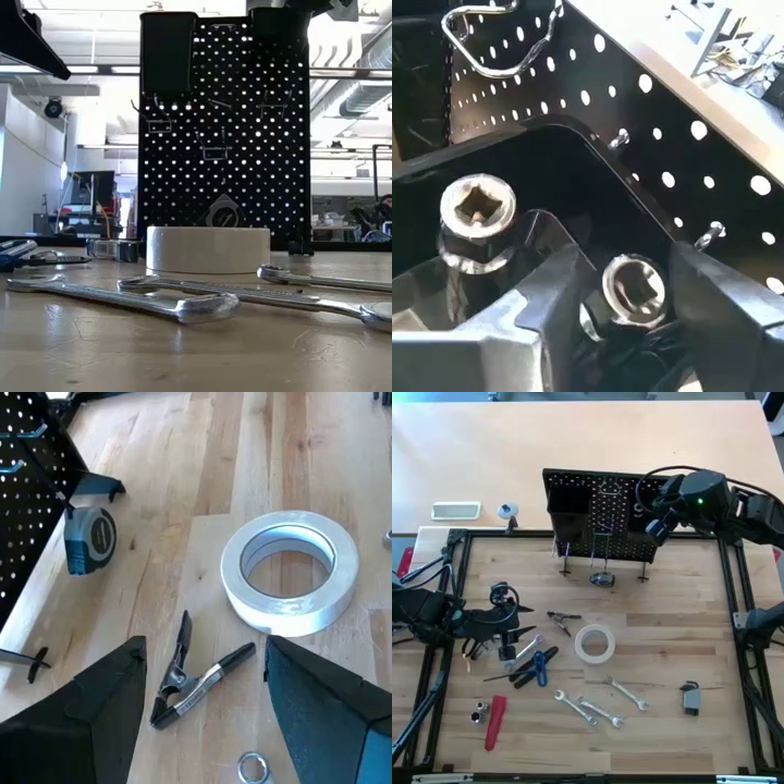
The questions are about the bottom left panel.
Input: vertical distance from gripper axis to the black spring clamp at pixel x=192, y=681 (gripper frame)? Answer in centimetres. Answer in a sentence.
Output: Measured in the wrist cam image, the black spring clamp at pixel x=192, y=681's vertical distance from the end effector's aim line is 11.3cm down.
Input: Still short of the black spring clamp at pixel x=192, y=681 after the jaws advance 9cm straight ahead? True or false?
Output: True
